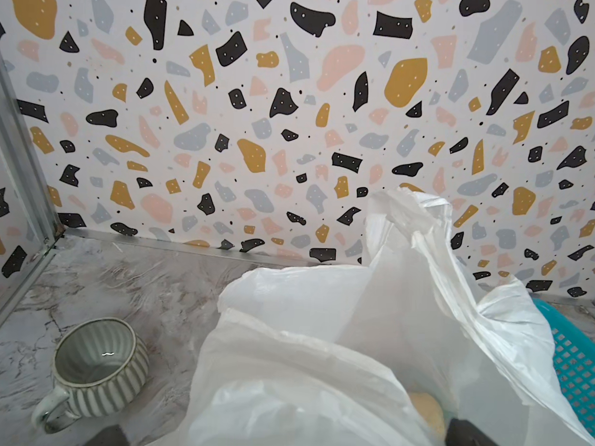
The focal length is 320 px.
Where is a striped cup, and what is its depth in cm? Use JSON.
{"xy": [101, 356], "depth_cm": 41.7}
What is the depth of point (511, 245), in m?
0.659
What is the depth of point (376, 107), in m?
0.493
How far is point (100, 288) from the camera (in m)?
0.523
